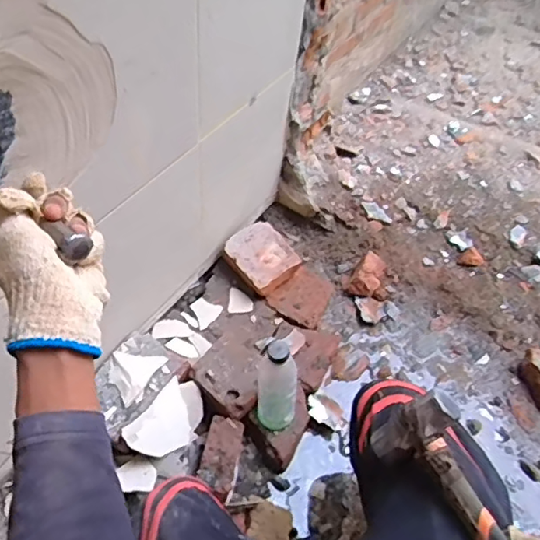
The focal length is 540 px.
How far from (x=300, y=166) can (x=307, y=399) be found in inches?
17.43

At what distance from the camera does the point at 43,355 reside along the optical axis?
355 millimetres

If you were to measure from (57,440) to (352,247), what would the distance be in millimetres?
842

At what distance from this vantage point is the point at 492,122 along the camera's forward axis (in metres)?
1.36

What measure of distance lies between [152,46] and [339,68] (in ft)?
2.67

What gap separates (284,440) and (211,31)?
59.5 centimetres

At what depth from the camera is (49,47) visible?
0.45m

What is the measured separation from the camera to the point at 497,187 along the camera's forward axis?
3.986 ft

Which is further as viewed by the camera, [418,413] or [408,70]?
[408,70]

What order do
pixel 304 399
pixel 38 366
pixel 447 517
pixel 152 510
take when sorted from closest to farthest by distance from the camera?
pixel 38 366
pixel 447 517
pixel 152 510
pixel 304 399

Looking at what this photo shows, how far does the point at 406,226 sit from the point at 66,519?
0.94m

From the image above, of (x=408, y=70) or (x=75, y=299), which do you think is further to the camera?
(x=408, y=70)

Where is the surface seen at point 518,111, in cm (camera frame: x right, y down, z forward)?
(64.4, -41.5, 141.7)

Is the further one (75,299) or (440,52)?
(440,52)

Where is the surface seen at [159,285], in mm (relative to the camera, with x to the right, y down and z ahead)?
(-175, 23, 843)

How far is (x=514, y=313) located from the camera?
104.1 cm

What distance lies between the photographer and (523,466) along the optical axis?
0.90 metres

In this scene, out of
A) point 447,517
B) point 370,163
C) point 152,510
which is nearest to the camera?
point 447,517

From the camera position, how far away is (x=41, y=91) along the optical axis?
0.47 m

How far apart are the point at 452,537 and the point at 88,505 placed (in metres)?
0.39

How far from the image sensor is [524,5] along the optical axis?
5.779 feet

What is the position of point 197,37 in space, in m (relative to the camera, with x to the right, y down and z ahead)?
(-0.087, -0.278, 0.621)

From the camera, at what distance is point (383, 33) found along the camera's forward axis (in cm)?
145.6
